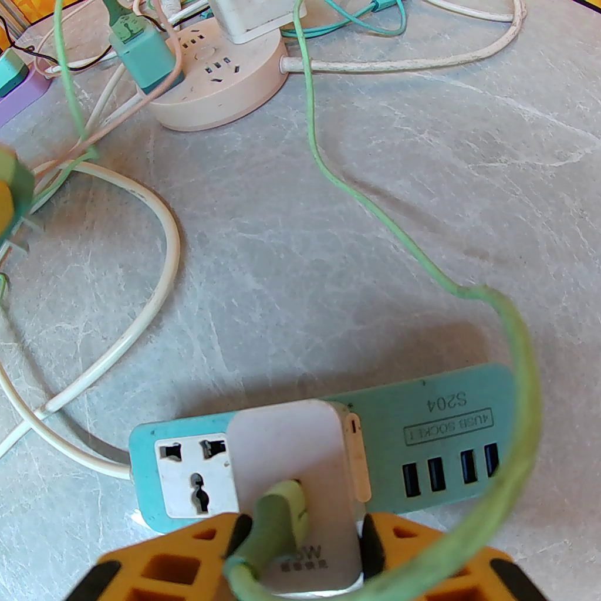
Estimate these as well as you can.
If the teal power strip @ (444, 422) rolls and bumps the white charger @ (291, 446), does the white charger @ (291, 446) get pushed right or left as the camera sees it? Left.
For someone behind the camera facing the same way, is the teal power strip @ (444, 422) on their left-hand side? No.
